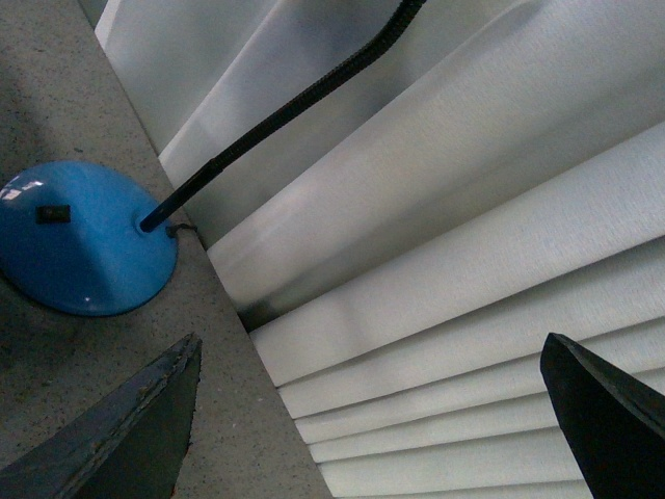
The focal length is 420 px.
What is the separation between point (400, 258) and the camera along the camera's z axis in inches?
12.75

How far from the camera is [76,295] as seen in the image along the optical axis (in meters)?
0.312

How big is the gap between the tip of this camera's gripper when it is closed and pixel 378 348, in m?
0.241

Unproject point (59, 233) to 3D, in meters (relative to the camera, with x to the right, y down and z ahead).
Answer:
(-0.209, -0.016, 0.313)

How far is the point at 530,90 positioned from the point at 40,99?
0.408 m

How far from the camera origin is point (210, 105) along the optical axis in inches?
14.58

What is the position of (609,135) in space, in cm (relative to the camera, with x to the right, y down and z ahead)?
(16.3, -7.0, 24.2)

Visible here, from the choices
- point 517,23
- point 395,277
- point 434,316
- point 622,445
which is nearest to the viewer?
point 622,445

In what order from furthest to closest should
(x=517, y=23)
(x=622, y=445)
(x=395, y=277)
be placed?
(x=395, y=277) → (x=517, y=23) → (x=622, y=445)

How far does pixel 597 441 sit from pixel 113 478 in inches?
3.50

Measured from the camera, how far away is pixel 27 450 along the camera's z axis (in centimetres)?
26.3

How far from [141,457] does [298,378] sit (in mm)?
340

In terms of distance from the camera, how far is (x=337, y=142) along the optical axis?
33.4 cm

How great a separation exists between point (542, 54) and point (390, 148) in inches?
3.99

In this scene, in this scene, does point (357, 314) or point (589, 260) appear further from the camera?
point (357, 314)

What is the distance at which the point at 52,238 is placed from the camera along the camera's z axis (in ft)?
1.014

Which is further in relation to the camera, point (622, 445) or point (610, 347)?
point (610, 347)

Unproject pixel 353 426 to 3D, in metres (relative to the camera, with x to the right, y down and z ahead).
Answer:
(0.018, 0.154, 0.368)

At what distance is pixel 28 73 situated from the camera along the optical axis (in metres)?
0.377

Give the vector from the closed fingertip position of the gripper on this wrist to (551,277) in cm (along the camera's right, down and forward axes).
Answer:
(11.7, -1.0, 13.6)

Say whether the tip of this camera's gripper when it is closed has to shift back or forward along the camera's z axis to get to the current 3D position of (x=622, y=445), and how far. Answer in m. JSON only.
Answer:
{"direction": "back", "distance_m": 0.025}

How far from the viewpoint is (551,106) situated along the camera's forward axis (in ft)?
0.760

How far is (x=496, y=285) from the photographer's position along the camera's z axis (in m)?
0.254

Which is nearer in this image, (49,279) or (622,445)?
(622,445)

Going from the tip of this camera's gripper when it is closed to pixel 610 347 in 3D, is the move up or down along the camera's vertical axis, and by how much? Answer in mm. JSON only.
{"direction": "down", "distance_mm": 29}

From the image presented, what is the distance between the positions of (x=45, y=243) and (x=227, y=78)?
0.634ft

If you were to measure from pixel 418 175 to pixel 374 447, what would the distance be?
0.240 m
